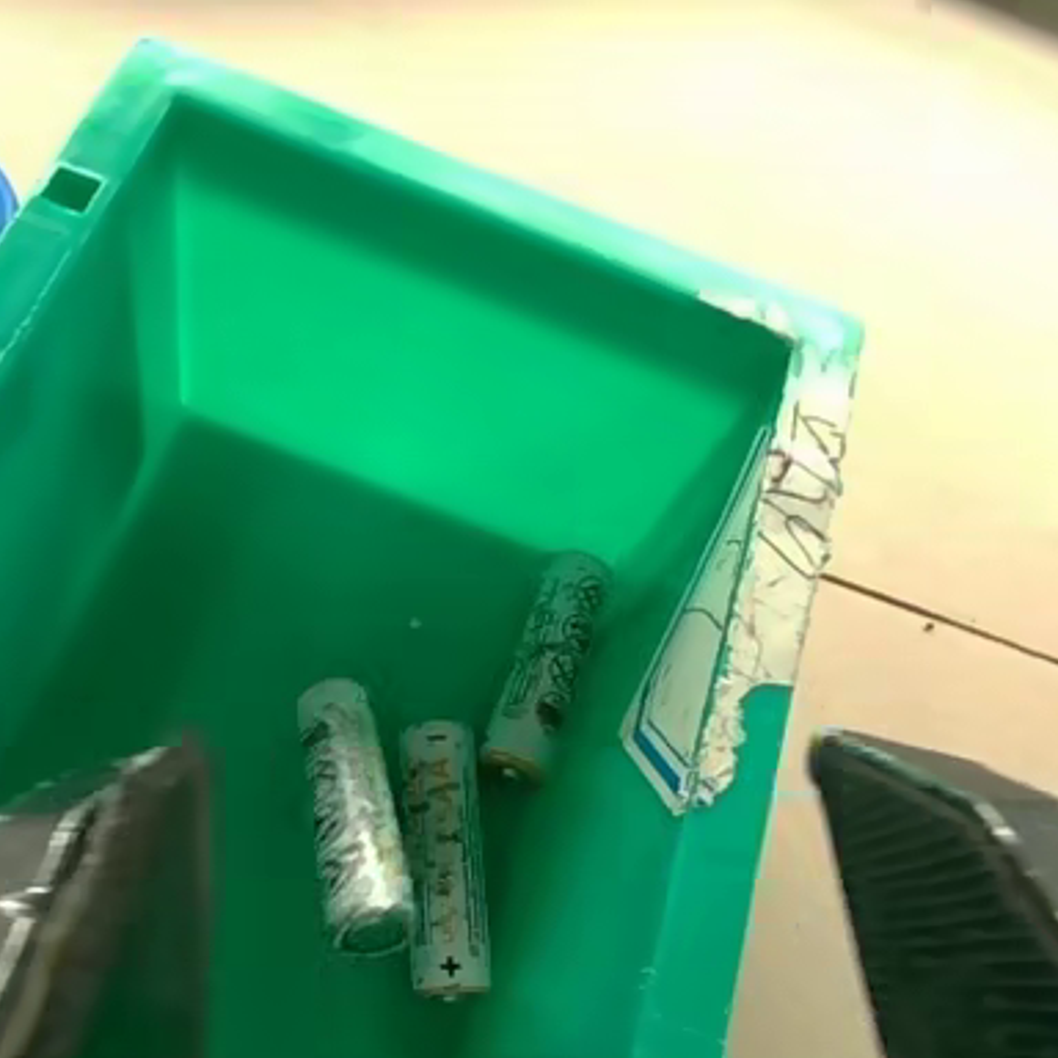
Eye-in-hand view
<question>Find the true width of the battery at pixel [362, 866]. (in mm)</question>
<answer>15 millimetres.</answer>
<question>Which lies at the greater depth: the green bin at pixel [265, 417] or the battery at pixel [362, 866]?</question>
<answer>The green bin.</answer>
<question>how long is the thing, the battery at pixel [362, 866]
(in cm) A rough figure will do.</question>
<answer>5 centimetres.</answer>
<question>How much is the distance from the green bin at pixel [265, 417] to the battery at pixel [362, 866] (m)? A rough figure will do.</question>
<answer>0.10 metres.</answer>
